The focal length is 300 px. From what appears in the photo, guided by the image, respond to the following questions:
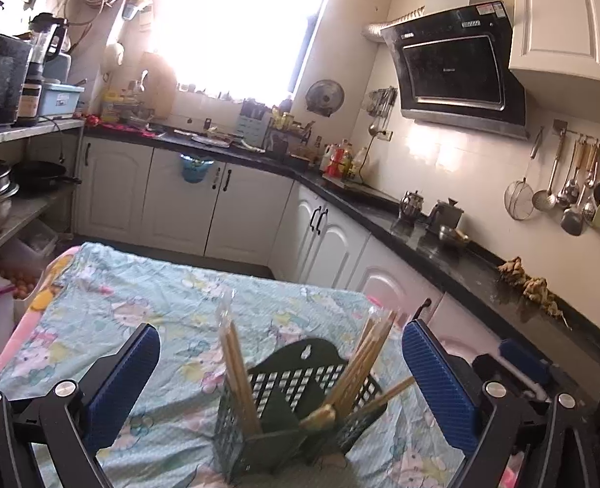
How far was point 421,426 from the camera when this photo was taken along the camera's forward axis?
40.9 cm

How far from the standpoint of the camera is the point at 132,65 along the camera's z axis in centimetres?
154.8

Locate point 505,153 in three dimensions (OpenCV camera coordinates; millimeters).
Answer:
(924, -397, 1055)

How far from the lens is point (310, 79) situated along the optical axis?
203.5 centimetres

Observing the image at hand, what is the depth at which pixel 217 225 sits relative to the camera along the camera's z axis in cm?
169.7

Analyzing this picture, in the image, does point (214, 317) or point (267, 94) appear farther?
point (267, 94)

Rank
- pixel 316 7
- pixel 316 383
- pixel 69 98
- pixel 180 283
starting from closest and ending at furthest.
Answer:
pixel 316 383
pixel 180 283
pixel 69 98
pixel 316 7

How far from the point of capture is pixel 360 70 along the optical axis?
2.10 m

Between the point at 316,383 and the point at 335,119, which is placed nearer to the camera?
the point at 316,383

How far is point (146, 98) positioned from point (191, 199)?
85.7cm

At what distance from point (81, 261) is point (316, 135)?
198.9 centimetres

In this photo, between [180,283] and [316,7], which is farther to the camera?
[316,7]

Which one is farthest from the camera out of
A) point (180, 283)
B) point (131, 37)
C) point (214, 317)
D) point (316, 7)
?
point (316, 7)

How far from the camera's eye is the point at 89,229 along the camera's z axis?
55.86 inches

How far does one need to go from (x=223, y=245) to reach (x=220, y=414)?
1.55m

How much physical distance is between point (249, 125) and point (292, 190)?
0.68 meters

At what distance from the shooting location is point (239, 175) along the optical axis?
1.62 m

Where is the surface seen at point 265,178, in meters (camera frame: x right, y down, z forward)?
(-0.197, -0.378, 1.678)

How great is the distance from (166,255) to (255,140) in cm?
104.0

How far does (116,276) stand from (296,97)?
1972 millimetres

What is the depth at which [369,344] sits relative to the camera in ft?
1.11

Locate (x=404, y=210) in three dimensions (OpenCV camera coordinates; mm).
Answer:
(478, -155, 1307)

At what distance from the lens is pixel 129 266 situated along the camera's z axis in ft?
1.84
